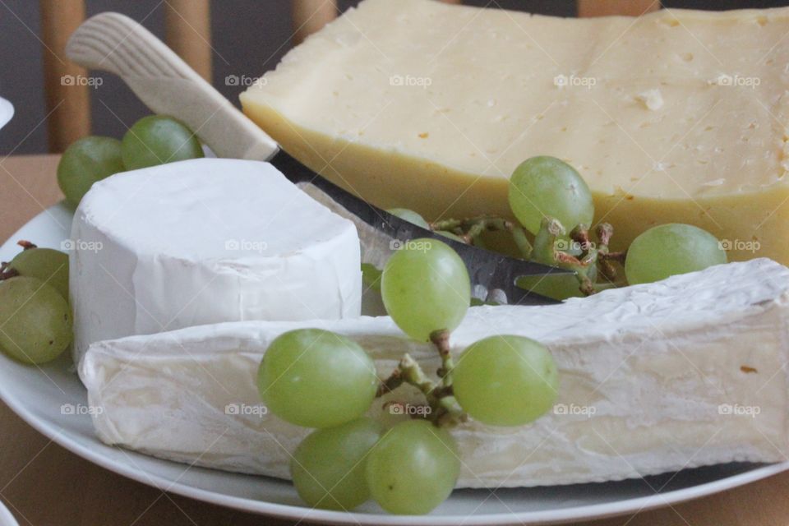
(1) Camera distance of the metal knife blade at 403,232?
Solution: 45.9 centimetres.
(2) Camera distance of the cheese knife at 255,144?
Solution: 49.4 centimetres.
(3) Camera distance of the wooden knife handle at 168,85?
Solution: 50.3 centimetres.
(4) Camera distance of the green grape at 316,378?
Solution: 34.4 centimetres.
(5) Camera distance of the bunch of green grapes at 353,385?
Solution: 34.8 centimetres.
